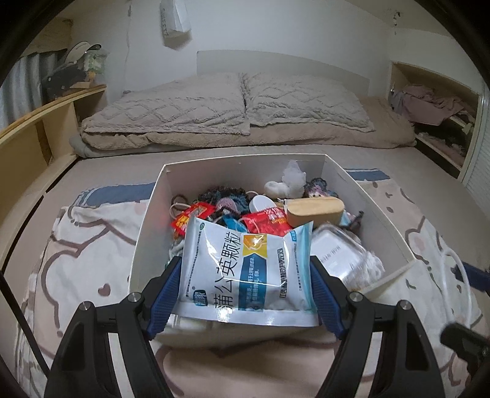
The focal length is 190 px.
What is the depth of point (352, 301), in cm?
6.7
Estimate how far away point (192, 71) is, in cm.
78.2
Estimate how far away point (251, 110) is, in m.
0.677
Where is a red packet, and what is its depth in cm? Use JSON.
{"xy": [201, 209], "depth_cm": 28.0}
